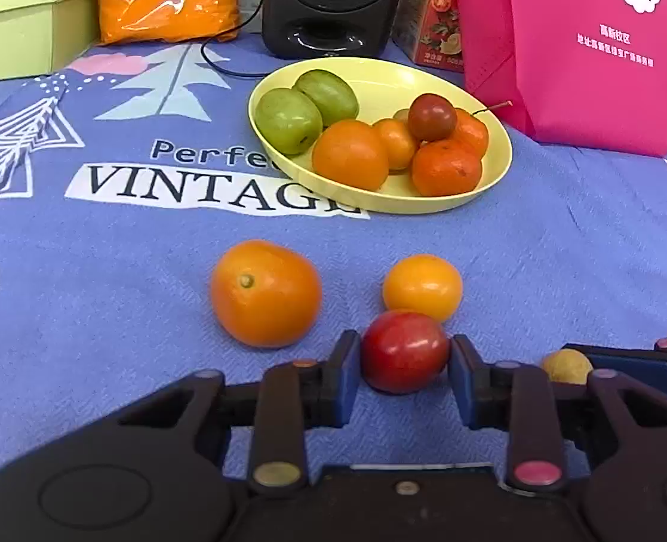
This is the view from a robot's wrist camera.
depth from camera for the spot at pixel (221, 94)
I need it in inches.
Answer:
12.4 in
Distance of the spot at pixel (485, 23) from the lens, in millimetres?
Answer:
306 mm
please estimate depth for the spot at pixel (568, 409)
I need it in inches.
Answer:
3.5 in
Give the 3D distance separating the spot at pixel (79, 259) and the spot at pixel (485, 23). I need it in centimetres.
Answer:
33.3 cm
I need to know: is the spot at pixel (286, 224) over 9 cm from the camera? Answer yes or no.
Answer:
yes
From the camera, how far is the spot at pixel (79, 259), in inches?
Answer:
7.3 in
